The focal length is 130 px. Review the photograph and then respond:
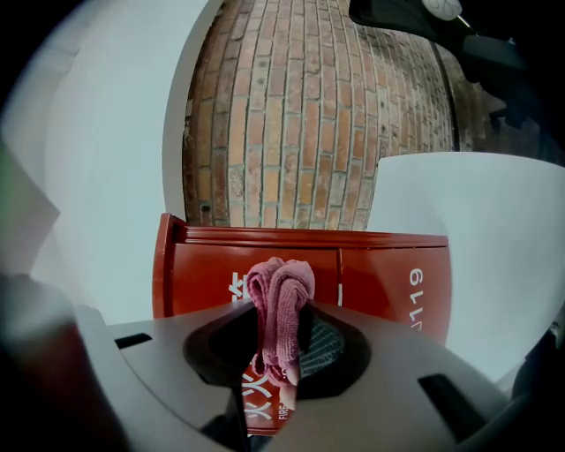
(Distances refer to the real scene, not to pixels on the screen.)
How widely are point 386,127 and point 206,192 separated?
73.1 centimetres

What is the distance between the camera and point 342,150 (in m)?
0.396

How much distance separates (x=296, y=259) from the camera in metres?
0.140

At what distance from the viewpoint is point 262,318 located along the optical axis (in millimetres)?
76

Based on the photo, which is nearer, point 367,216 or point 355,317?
point 355,317

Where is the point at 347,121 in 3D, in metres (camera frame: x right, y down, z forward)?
(0.234, -0.384, 0.361)

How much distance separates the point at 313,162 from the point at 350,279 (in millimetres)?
391

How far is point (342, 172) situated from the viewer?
421mm

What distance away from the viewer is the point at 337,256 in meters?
0.146

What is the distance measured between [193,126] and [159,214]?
31.5 centimetres

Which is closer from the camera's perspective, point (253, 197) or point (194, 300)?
point (194, 300)

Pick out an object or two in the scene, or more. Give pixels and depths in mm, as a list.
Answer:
- cloth (281, 305): 77 mm

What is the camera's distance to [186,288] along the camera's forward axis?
0.119 metres

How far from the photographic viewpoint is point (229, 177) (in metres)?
0.409

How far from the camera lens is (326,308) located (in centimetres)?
7.3

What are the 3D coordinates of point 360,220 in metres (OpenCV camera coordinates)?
(0.319, -0.042, 0.484)

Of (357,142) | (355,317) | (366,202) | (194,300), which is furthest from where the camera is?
(366,202)

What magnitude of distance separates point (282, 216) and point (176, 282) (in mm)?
383
